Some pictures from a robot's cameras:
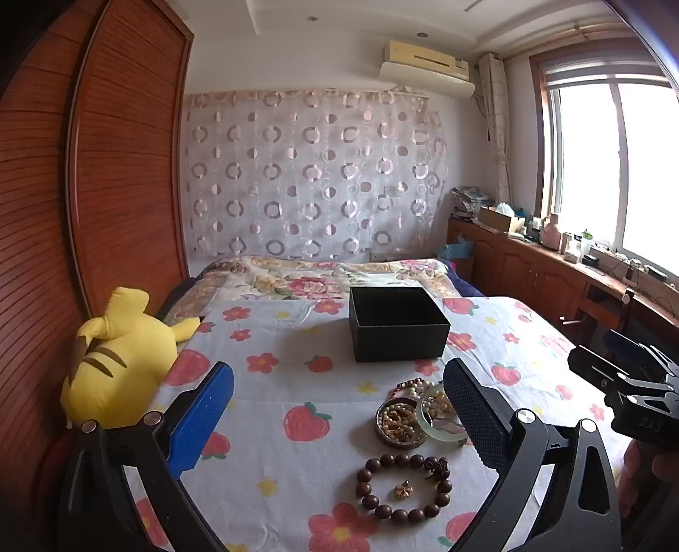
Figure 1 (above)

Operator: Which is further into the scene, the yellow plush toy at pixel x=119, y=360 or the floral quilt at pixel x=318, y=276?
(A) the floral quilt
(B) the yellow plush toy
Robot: (A) the floral quilt
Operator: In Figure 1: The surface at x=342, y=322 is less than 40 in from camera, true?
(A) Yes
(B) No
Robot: (A) Yes
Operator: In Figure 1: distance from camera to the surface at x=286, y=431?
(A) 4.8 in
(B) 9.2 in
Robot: (B) 9.2 in
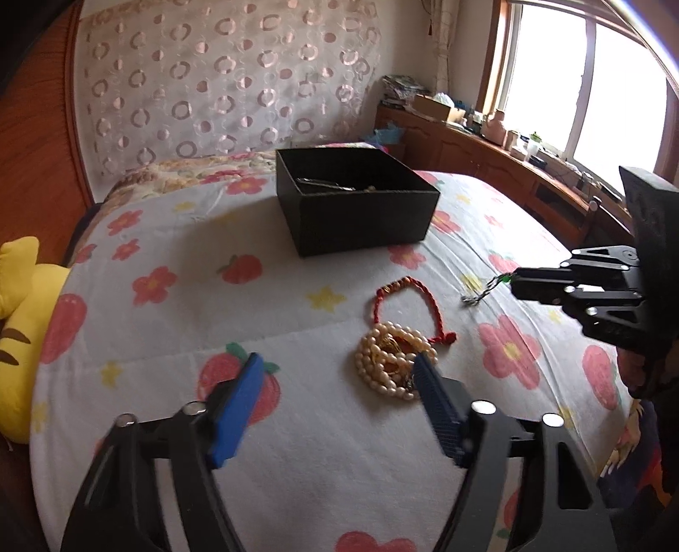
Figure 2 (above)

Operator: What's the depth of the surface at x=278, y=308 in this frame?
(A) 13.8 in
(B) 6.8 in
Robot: (B) 6.8 in
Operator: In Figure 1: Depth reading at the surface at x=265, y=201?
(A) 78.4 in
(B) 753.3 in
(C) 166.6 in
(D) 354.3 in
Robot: (A) 78.4 in
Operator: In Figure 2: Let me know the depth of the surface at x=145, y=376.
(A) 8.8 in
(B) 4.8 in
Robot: (B) 4.8 in
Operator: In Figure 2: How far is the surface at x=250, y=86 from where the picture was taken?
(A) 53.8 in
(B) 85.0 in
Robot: (A) 53.8 in
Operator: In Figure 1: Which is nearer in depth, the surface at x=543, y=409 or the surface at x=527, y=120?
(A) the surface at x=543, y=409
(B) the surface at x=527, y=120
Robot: (A) the surface at x=543, y=409
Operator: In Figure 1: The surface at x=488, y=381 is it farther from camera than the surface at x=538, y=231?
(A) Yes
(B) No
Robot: (B) No
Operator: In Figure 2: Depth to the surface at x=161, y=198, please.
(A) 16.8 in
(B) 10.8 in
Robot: (B) 10.8 in
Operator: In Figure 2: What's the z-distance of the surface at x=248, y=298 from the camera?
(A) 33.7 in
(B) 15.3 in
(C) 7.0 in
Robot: (C) 7.0 in
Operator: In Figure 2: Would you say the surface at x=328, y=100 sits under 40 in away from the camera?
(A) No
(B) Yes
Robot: (A) No
